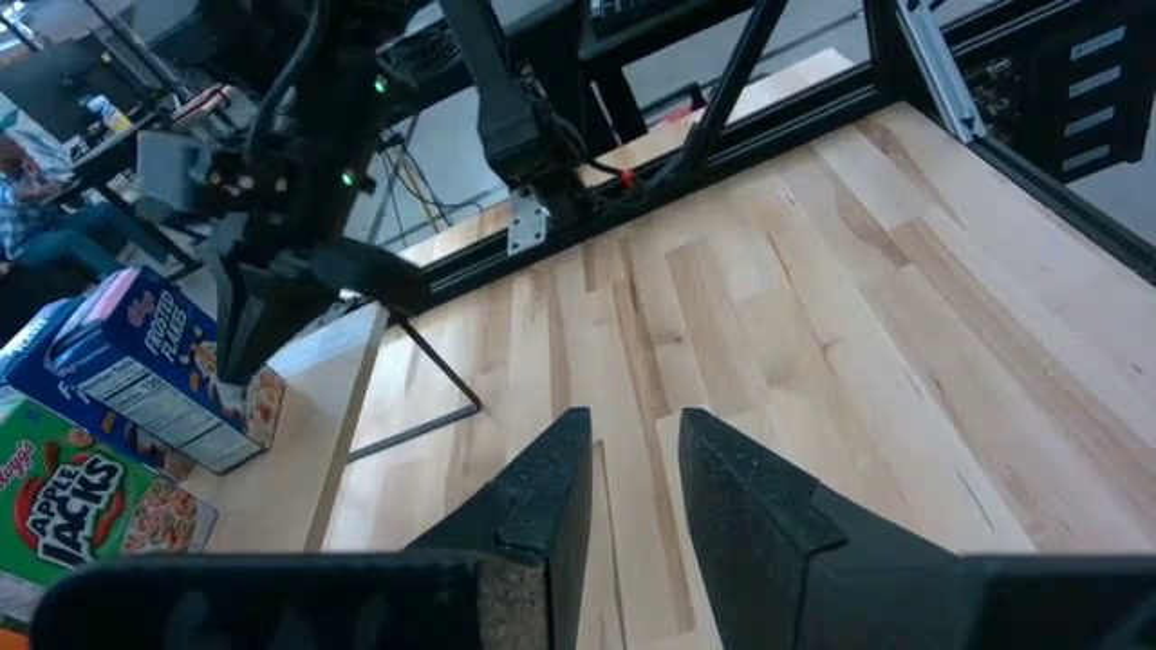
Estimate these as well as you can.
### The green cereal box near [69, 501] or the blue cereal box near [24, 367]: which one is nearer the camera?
the green cereal box

